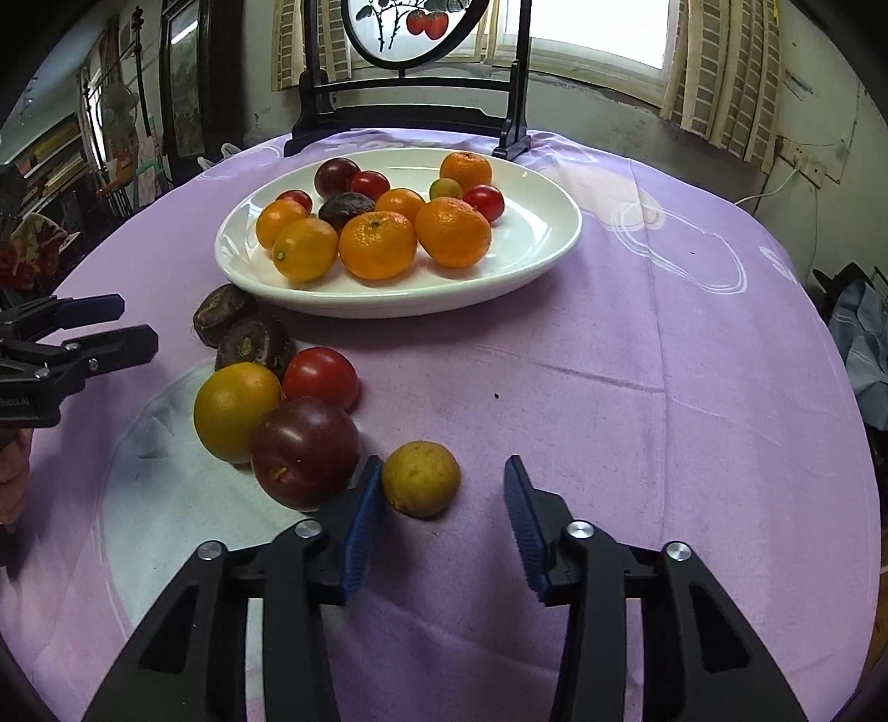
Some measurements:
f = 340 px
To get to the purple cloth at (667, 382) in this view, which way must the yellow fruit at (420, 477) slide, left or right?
right
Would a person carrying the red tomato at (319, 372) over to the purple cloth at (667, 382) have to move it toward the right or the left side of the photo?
right
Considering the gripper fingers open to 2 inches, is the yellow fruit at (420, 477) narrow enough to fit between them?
yes
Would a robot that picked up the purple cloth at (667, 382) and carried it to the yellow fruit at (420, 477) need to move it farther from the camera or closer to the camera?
closer
